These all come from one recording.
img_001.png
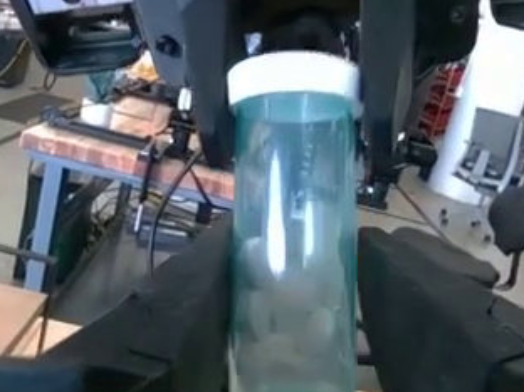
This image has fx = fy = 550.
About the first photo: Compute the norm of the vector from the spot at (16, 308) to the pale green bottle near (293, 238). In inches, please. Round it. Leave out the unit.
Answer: 15
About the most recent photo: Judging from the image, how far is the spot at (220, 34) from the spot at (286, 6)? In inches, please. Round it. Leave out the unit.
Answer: 1
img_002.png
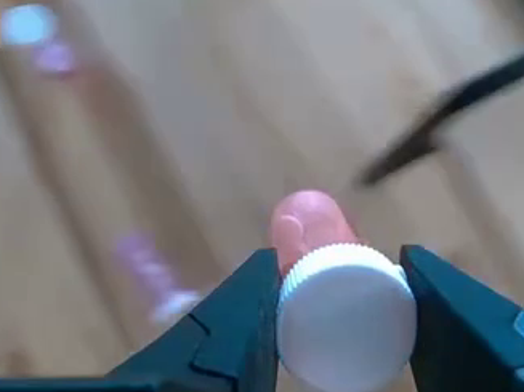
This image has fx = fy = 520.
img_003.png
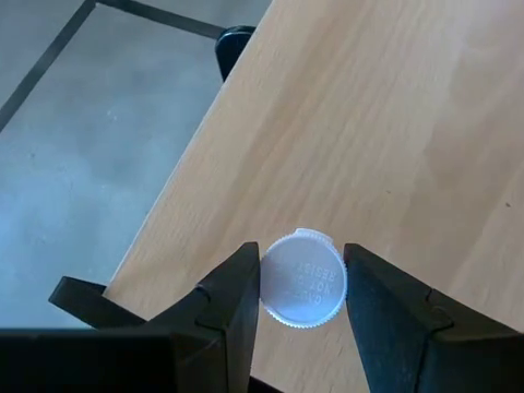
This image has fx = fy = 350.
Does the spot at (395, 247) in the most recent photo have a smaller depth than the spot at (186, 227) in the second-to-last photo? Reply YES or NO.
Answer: YES
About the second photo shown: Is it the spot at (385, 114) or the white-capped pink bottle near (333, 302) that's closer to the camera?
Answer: white-capped pink bottle near (333, 302)
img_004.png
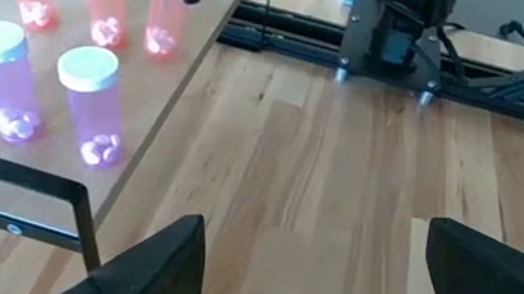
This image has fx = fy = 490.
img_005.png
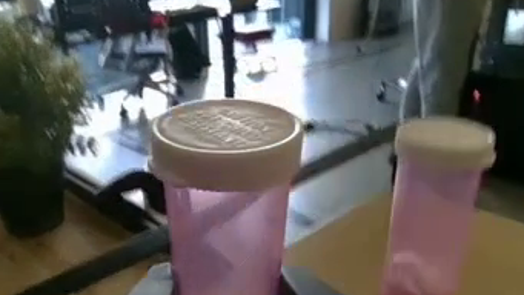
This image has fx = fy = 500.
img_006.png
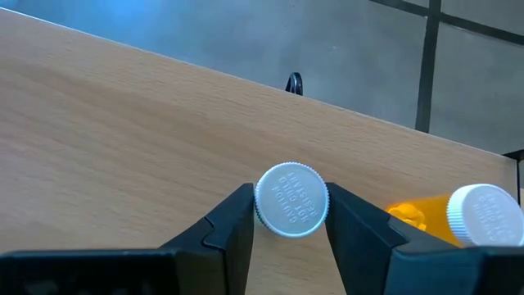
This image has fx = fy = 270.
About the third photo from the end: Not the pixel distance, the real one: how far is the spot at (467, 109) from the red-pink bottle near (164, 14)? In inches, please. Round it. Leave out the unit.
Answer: 16
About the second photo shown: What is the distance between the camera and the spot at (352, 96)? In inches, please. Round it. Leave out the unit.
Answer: 16
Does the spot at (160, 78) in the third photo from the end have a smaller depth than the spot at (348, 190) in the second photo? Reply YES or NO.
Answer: YES
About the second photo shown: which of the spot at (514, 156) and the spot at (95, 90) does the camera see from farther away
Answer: spot at (95, 90)
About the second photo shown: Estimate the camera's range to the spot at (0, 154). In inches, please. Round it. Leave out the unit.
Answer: 15
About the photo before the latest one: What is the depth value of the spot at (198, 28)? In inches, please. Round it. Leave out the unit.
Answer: 151
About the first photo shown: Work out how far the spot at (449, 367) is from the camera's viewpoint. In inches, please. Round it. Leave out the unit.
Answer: 3
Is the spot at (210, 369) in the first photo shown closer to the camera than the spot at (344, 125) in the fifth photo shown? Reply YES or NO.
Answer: YES
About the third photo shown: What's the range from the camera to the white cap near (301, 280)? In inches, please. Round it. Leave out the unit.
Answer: 4
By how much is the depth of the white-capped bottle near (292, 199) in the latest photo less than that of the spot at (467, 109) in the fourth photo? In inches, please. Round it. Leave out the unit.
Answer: 20
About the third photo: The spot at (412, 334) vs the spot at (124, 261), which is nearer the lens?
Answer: spot at (412, 334)
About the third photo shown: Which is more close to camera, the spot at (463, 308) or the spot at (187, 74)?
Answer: spot at (463, 308)
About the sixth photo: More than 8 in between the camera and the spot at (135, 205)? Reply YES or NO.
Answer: NO
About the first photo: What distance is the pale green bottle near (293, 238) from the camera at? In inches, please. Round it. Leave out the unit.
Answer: 4
